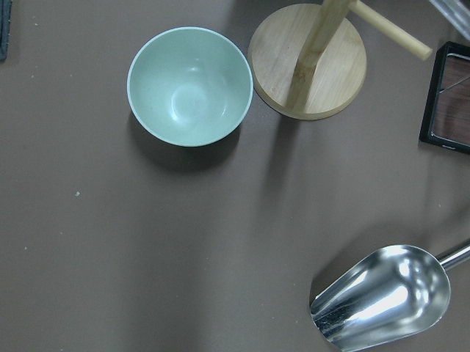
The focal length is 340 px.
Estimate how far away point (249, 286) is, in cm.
39.3
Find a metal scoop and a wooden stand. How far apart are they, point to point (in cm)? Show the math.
Metal scoop: at (382, 297), depth ≈ 38.3 cm
Wooden stand: at (308, 61), depth ≈ 40.1 cm
Offset across the image ≈ 28.3 cm
Depth offset = 40.1 - 38.3 = 1.8 cm
Distance = √(offset across the image² + depth offset²) = √(28.3² + 1.8²) = 28.4 cm
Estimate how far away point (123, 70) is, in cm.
42.1
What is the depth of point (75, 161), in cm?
40.3
